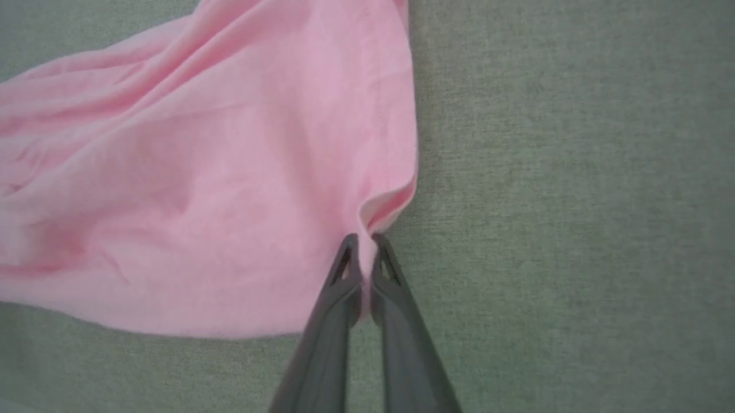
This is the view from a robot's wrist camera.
more distant of pixel <321, 158> / pixel <69, 330>:
Pixel <69, 330>
depth to pixel <130, 82>:
135 mm
pixel <484, 232> distance to camera:
112 mm
distance between pixel <69, 330> and pixel <484, 232>:
223 mm
pixel <666, 296> distance from viewpoint:
98 mm
measured depth of pixel <651, 76>:
109 mm
pixel <638, 42> observed depth:
113 mm
